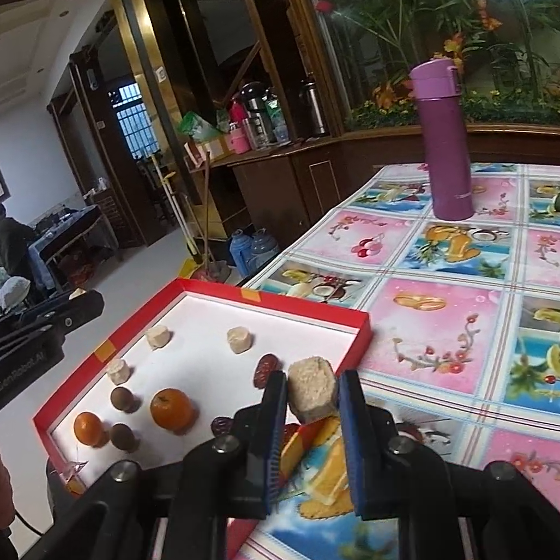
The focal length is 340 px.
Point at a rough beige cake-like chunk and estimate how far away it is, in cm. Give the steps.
Position in the image: (308, 387)
Opposite edges: (310, 357), (314, 421)
Apparent span = √((314 - 310)² + (421 - 357)²) = 64 px
Real span ≈ 2.5 cm
Depth = focal length × real span / apparent span = 340 × 2.5 / 64 = 13.3 cm
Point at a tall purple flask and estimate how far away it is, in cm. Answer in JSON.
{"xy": [442, 139], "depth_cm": 37.5}
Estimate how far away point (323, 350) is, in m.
0.291
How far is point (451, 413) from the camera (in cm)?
21.0
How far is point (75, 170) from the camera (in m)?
3.602
